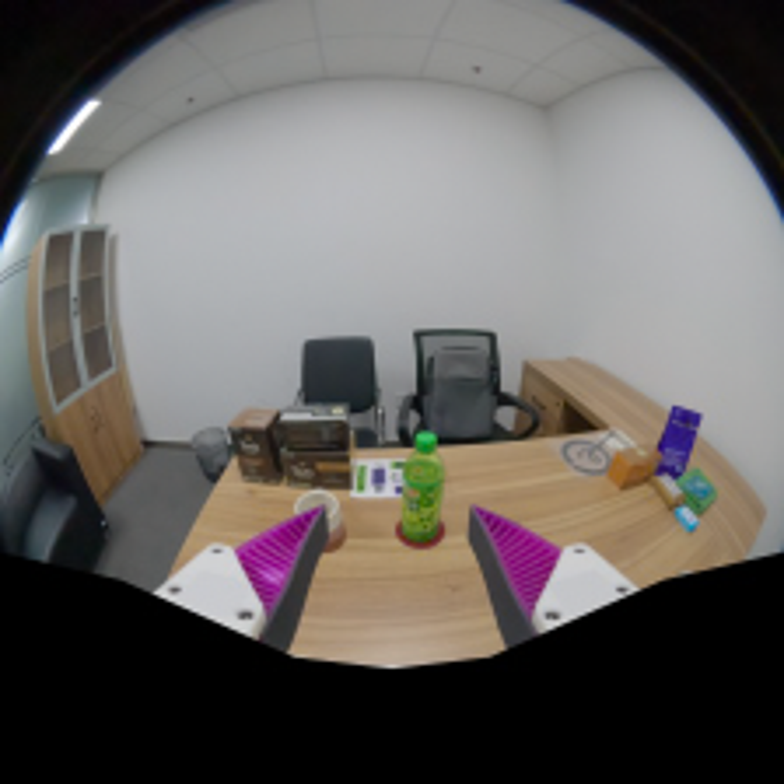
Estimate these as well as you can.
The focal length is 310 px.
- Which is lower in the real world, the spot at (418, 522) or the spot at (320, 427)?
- the spot at (418, 522)
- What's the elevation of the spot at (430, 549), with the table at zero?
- 0.0 cm
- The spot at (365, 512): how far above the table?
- 0.0 cm
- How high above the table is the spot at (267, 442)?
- 11.3 cm
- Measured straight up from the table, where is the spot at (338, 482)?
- 2.2 cm
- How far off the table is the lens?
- 43.2 cm
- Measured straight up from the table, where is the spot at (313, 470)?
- 5.3 cm
